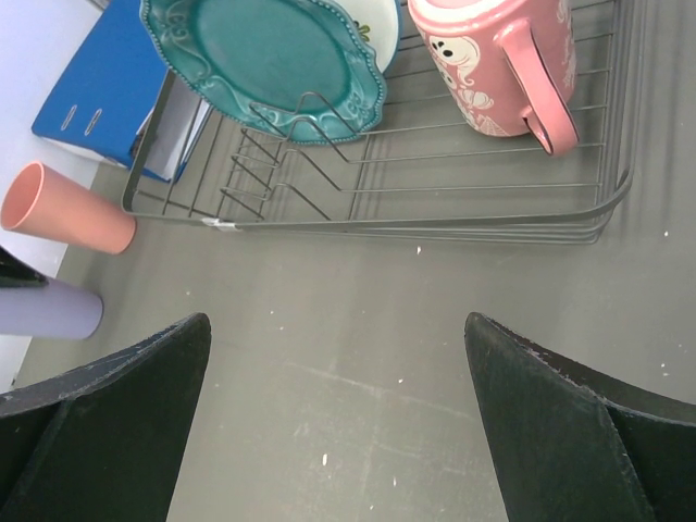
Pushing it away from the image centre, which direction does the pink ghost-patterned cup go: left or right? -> right
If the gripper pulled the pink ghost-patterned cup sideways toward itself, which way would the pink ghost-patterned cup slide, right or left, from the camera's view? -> left
